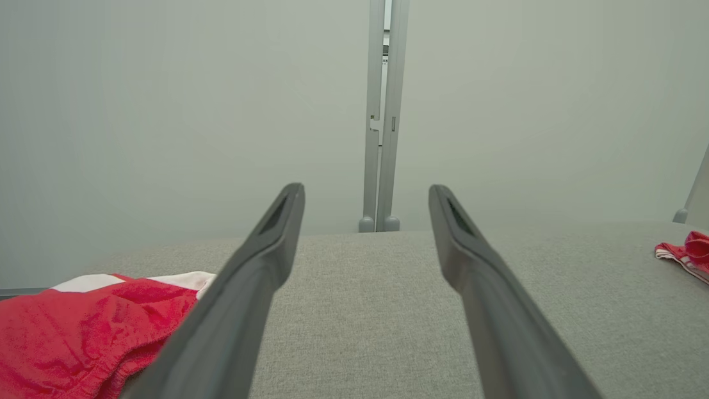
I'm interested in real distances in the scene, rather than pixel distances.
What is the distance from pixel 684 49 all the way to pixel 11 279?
1.859 meters

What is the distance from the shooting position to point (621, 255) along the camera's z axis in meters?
0.450

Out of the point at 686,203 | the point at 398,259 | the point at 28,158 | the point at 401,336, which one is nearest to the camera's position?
the point at 401,336

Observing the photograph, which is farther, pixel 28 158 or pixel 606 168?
pixel 606 168

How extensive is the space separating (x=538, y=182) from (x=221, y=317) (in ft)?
3.114

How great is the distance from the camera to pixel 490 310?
6.8 centimetres

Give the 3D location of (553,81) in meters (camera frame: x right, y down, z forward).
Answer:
(0.491, -0.290, 0.737)

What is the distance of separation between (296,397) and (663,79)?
3.633ft

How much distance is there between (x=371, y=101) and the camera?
0.715 meters

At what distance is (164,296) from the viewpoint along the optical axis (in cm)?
31.8

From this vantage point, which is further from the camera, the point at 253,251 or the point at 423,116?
the point at 423,116

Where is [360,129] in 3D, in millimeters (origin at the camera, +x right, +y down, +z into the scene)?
(16, -168, 739)

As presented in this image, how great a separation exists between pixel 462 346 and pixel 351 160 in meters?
0.536

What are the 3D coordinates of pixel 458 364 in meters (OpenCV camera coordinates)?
(0.092, 0.145, 0.281)

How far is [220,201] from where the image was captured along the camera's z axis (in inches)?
30.24

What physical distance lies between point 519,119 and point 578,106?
16.3cm

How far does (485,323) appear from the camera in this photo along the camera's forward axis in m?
0.068

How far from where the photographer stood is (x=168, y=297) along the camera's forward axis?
320 millimetres

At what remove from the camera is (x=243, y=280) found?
7.0 centimetres

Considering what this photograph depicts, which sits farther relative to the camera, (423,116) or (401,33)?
(423,116)

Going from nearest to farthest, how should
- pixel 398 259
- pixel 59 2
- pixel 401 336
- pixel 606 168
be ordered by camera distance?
pixel 401 336
pixel 398 259
pixel 59 2
pixel 606 168

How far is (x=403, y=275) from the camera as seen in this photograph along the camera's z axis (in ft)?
1.288

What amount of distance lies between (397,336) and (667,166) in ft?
3.514
